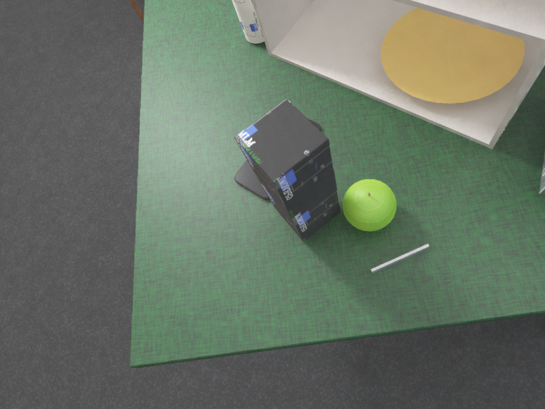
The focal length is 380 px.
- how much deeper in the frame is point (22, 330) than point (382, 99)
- About 34.2 in.
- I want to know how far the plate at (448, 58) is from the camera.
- About 23.7 in.
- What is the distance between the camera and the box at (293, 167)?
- About 14.7 in.
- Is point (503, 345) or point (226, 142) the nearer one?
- Point (226, 142).
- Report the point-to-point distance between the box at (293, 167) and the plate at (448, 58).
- About 15.5 in.
